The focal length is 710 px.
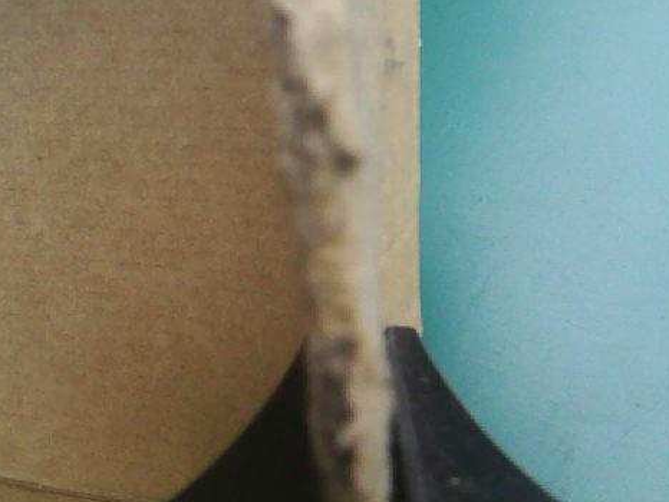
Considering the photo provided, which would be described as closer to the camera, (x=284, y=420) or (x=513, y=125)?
(x=284, y=420)

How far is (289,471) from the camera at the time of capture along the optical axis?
0.079 m

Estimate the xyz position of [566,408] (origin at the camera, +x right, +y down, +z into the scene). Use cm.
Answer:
(10.2, 6.9, 31.7)

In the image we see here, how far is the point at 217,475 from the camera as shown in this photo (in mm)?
78

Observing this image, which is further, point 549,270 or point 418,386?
point 549,270

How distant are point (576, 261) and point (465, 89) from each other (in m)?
0.106

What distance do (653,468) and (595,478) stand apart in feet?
0.079

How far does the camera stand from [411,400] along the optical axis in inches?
3.72

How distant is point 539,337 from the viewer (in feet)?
1.073

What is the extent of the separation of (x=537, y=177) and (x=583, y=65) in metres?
0.066

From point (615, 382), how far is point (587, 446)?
30 millimetres

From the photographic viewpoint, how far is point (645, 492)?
0.302 m

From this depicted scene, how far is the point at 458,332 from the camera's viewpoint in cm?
33.5

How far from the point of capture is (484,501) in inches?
2.88

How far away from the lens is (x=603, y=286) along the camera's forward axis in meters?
0.327

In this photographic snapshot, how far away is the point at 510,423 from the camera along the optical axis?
0.320 meters

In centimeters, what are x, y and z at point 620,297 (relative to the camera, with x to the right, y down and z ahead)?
(13.0, 2.1, 32.4)

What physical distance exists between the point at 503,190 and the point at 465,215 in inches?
0.89

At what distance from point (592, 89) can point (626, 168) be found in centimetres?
4.5

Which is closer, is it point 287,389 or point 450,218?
point 287,389

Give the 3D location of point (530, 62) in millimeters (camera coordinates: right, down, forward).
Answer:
(103, -99, 364)
